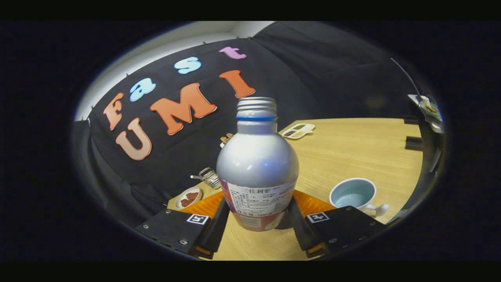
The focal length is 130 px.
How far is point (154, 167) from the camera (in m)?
0.57
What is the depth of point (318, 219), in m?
0.07
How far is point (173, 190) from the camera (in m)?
0.63
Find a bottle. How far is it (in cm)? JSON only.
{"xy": [258, 163], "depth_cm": 7.8}
